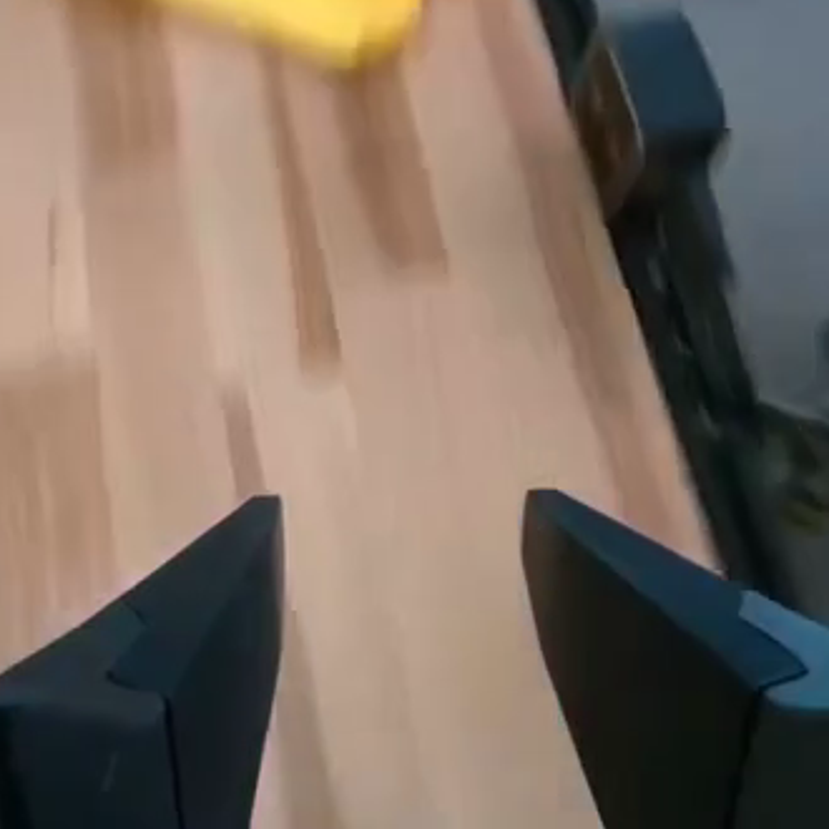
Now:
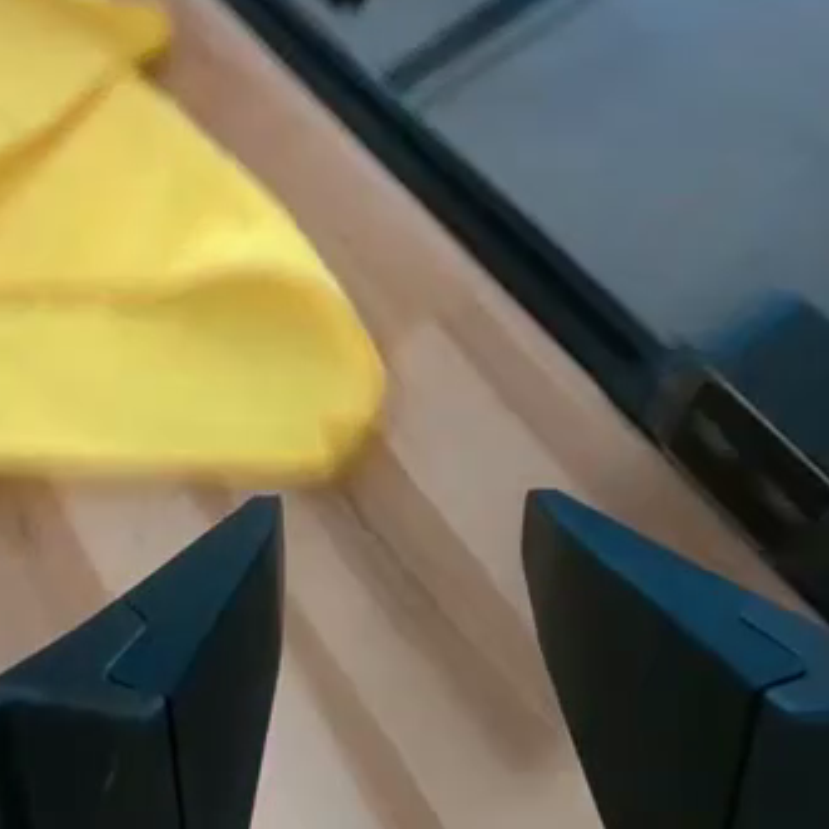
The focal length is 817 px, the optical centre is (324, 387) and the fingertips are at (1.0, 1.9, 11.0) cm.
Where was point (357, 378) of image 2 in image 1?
out of view
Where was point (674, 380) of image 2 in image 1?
[593, 51]
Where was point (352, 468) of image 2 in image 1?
[369, 68]
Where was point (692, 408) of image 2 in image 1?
[593, 77]
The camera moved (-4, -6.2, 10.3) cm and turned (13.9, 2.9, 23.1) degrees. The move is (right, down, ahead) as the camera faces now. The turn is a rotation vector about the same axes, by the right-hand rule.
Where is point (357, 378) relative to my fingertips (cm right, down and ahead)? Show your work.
Match in image 1: out of view, so can't triangulate
Estimated depth ≈ 22.7 cm
Right of the camera = (x − centre x) × depth / focal length = (357 − 324) × 22.7 / 817 = 0.9 cm
Down from the camera = (y − centre y) × depth / focal length = (378 − 387) × 22.7 / 817 = -0.3 cm
From the fingertips = (right, down, depth) − fingertips = (0.9, -0.3, 22.7) − (1.0, 1.9, 11.0) = (-0.1, -2.2, 11.7) cm
If I closed now, would that point be between the fingertips? no
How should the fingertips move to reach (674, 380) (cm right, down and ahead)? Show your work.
Match in image 1: (593, 51)
Lens distortion: small
Without the rotation = (593, 51) rotated by (-13.9, -2.9, -23.1) degrees = (428, 201)
Parallax in x = 428 − 674 = -246 px
Pixels from centre = 428 − 324 = 104 px
Depth = (focal length × move right − pixels from centre × move ahead) / parallax = (817 × (-4) − 104 × 10.3) / (-246) = (-3268 − 1071.2) / (-246) = -4339.2 / (-246) = 17.6 cm
Right of the camera = (x − centre x) × depth / focal length = (674 − 324) × 17.6 / 817 = 7.5 cm
Down from the camera = (y − centre y) × depth / focal length = (380 − 387) × 17.6 / 817 = -0.2 cm
From the fingertips = (right, down, depth) − fingertips = (7.5, -0.2, 17.6) − (1.0, 1.9, 11.0) = (6.5, -2.1, 6.6) cm
If I closed now, would that point be between the fingertips? no
